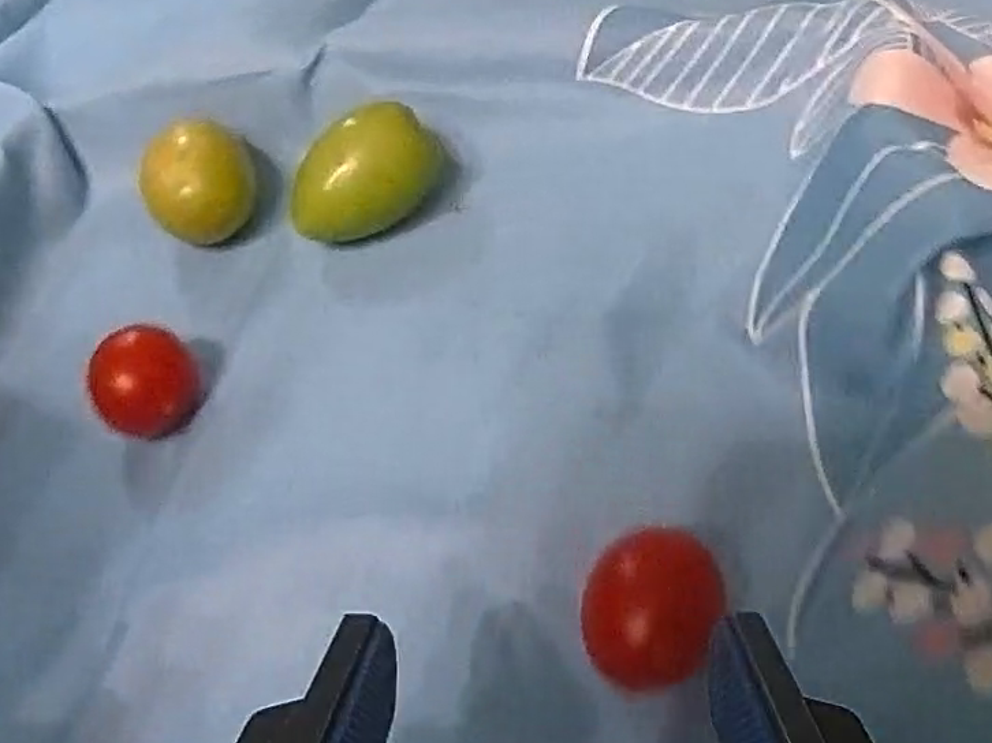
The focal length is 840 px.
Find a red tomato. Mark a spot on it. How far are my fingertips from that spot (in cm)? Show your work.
Where the fingertips would meet: pixel (560, 648), depth ≈ 12.9 cm
Red tomato: pixel (652, 608), depth ≈ 14.2 cm
Forward = object depth - fingertip depth = 14.2 - 12.9 = 1.3 cm
Right of the fingertips ≈ 1.6 cm
Down from the fingertips ≈ -0.4 cm
Total distance = √(forward² + right² + down²) = √(1.3² + 1.6² + (-0.4)²) = 2.1 cm
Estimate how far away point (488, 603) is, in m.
0.165
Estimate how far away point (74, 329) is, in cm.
22.4
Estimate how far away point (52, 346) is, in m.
0.222
